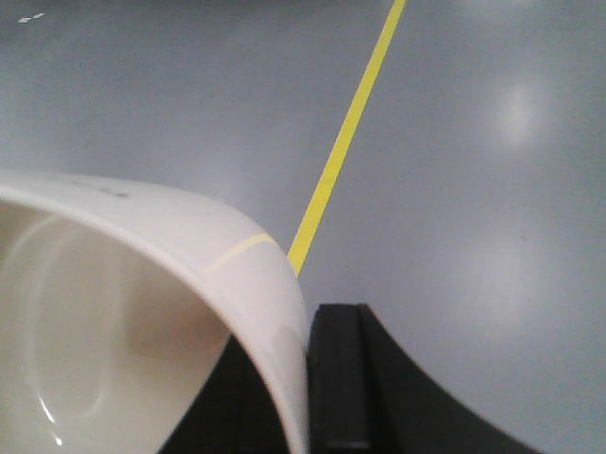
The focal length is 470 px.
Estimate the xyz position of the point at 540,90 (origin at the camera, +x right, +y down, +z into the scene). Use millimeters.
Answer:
(850, -433, 1697)

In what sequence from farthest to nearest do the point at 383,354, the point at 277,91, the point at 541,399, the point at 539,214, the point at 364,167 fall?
the point at 277,91
the point at 364,167
the point at 539,214
the point at 541,399
the point at 383,354

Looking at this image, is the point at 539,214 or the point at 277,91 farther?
the point at 277,91

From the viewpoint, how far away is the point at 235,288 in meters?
0.102

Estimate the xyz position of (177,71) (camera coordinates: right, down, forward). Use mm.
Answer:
(-543, -607, 2050)

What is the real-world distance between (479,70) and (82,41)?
1860 millimetres

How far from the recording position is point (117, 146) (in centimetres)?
176.3

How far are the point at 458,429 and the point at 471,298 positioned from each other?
1216 millimetres

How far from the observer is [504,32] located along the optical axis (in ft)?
6.411

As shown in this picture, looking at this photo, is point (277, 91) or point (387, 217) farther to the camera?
point (277, 91)

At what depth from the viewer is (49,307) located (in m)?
0.154

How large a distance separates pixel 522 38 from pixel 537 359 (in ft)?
4.513

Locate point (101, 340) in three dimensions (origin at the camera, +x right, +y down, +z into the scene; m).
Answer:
(-0.069, 0.045, 0.164)

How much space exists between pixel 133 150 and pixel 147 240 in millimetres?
1755

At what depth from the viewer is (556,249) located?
126.7 cm

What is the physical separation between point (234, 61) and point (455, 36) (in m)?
0.943

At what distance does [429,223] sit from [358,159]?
0.345 metres

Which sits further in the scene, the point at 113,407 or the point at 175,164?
the point at 175,164

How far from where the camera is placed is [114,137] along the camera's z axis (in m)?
1.796

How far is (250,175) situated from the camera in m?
1.579

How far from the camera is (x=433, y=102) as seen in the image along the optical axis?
1.716m

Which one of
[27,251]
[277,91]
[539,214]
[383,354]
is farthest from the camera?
[277,91]

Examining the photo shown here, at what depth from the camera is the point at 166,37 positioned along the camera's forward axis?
7.409 ft
